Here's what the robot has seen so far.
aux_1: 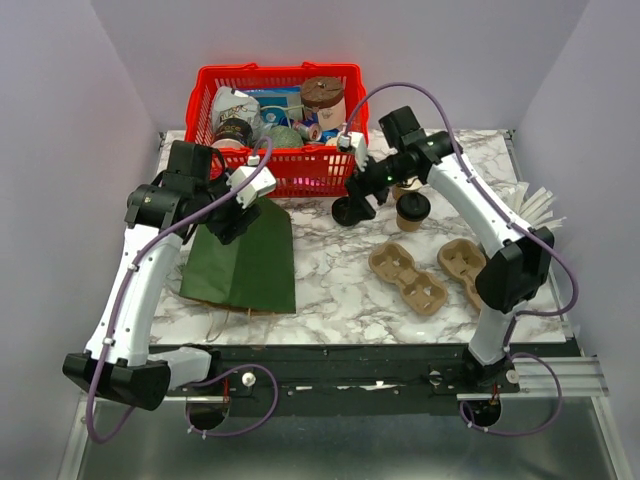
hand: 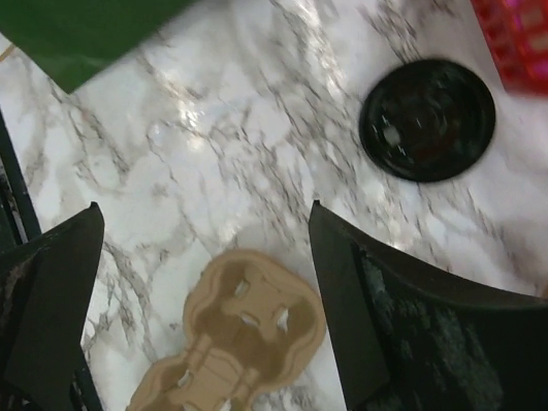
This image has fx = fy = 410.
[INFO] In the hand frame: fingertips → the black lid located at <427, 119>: 22.7 centimeters
